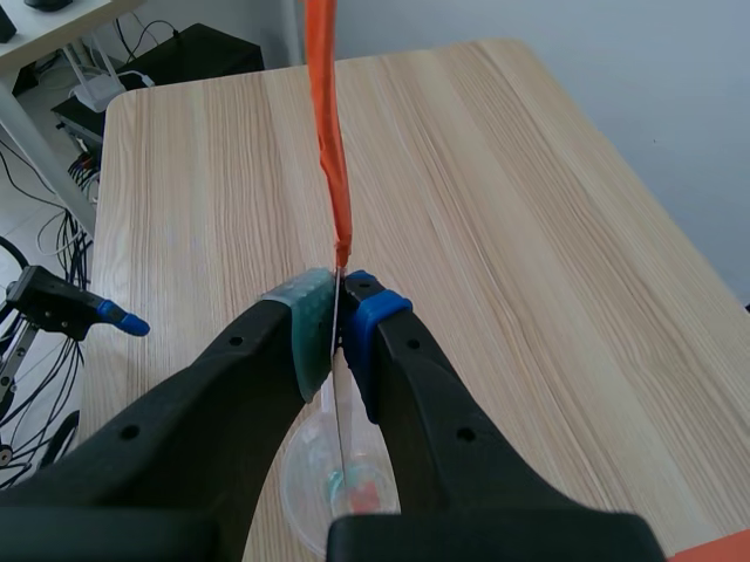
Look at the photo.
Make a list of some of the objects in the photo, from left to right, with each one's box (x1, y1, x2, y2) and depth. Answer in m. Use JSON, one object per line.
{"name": "white desk", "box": [0, 0, 143, 237], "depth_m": 0.779}
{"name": "white power adapter", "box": [73, 75, 125, 112], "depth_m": 1.159}

